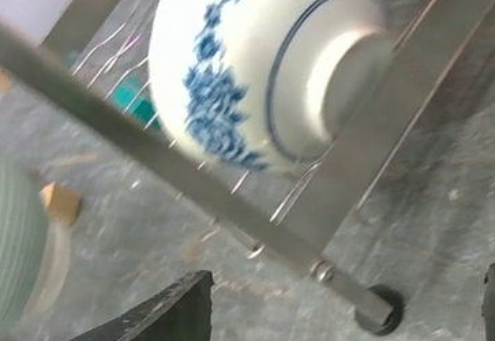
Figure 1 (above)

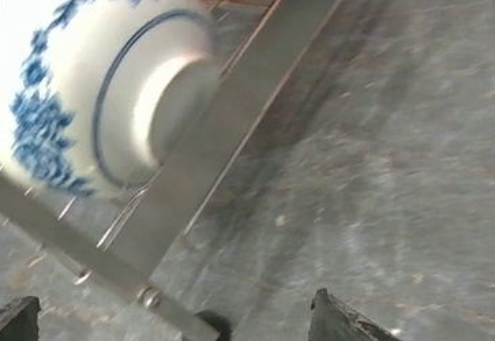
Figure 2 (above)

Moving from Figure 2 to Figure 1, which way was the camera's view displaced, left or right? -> left
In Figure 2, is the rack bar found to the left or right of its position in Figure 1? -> left
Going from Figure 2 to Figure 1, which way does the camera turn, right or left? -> left
